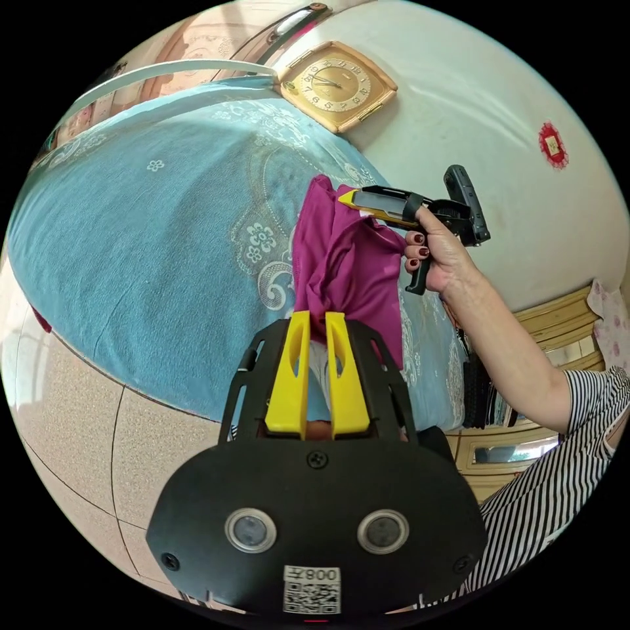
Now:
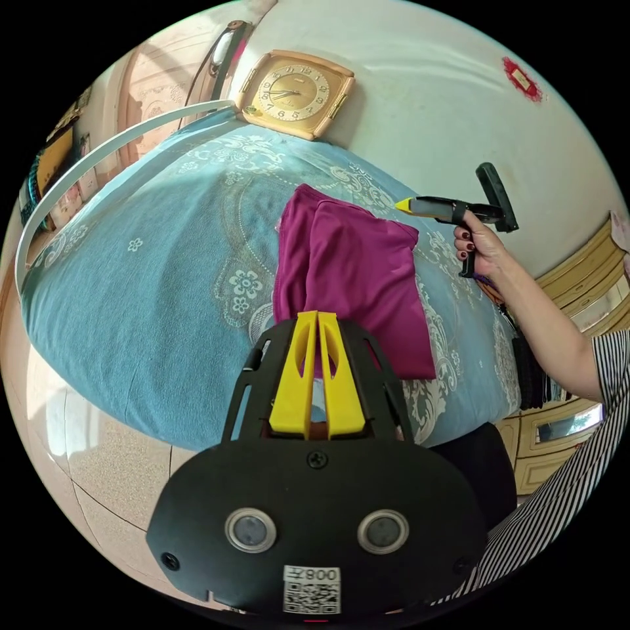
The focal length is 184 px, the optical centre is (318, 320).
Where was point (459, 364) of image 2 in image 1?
[419, 366]
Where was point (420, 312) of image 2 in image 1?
[398, 311]
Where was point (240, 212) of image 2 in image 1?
[264, 173]
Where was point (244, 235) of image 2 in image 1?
[265, 193]
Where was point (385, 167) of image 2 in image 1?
[390, 179]
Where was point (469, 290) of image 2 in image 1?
[435, 308]
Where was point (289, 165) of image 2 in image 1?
[312, 148]
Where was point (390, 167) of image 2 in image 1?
[394, 181]
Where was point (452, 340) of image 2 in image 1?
[417, 344]
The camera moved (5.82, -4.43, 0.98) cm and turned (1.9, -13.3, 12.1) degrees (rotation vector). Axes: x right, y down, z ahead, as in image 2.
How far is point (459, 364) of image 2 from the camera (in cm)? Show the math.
Same point in image 1: (419, 366)
Lens distortion: too large to triangulate
Depth ~ 39.6 cm
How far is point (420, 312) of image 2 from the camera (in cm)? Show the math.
Same point in image 1: (398, 311)
Lens distortion: too large to triangulate
Depth ~ 36.4 cm
